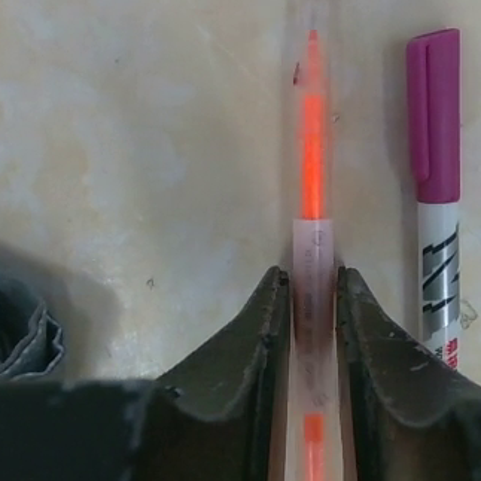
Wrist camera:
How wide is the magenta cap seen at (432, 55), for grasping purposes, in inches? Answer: Around 0.5 inches, I'd say.
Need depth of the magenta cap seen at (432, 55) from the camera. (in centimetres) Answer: Close to 13.4 centimetres.
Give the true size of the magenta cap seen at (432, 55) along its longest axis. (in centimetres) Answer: I'd guess 4.0 centimetres.
